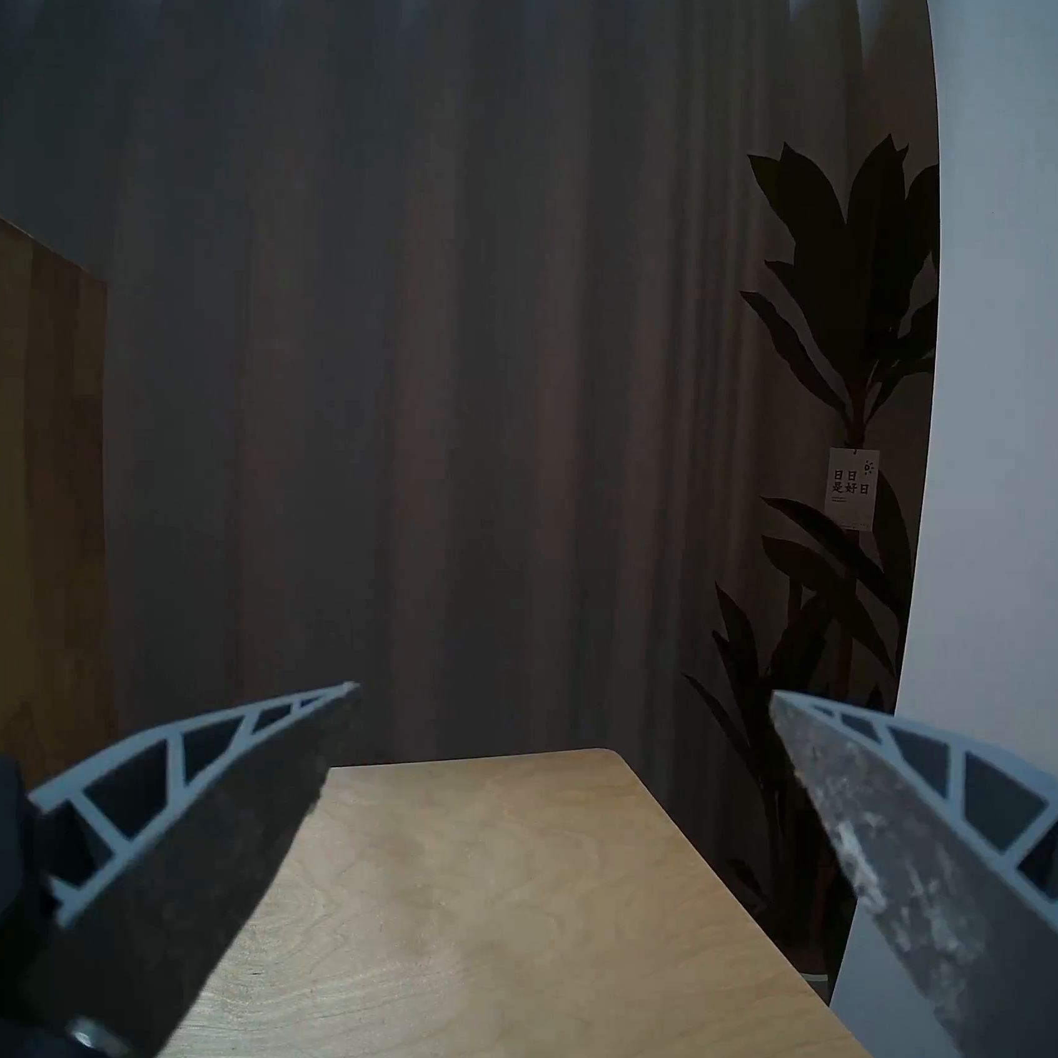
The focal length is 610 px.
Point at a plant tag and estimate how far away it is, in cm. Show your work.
Pixel: (852, 486)
Edge pixels: (847, 529), (855, 449)
Apparent size = √((855 - 847)² + (529 - 449)²) = 80 px
Physical size ≈ 12.5 cm
Distance from the camera = focal length × physical size / apparent size = 610 × 12.5 / 80 = 95.3 cm
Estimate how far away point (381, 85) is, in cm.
92.3
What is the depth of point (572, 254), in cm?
102.6
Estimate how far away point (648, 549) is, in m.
1.117
